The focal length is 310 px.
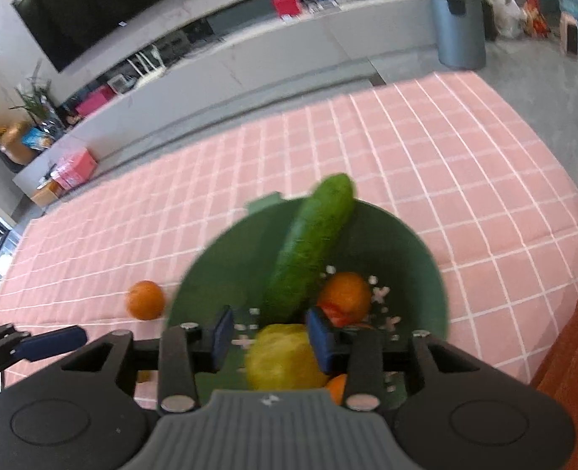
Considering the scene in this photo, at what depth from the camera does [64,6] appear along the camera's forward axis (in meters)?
1.104

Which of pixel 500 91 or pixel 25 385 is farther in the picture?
pixel 500 91

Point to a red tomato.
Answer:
[335, 314]

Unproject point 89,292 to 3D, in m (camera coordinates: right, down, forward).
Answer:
(-0.296, 0.087, 0.396)

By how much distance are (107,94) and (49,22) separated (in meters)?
0.694

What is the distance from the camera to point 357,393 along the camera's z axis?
0.201 feet

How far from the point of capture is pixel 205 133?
4.864 ft

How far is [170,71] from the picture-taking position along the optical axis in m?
1.447

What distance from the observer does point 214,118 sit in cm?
155.0

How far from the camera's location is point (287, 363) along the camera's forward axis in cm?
19.0

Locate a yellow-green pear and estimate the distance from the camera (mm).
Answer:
(283, 361), 192 mm

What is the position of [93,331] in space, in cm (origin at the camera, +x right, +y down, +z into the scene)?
(-25.9, 12.9, 34.6)

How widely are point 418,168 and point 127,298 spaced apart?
0.358 meters

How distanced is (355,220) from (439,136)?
21.8 centimetres

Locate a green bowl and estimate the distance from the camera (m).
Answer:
(415, 248), 0.197 m

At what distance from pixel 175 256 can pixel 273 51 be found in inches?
55.06

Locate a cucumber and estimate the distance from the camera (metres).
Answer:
[310,244], 0.213 metres

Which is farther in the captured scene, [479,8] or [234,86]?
[234,86]

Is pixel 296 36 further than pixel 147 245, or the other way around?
pixel 296 36

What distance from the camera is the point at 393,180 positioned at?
0.336m

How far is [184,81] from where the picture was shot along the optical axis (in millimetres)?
1496
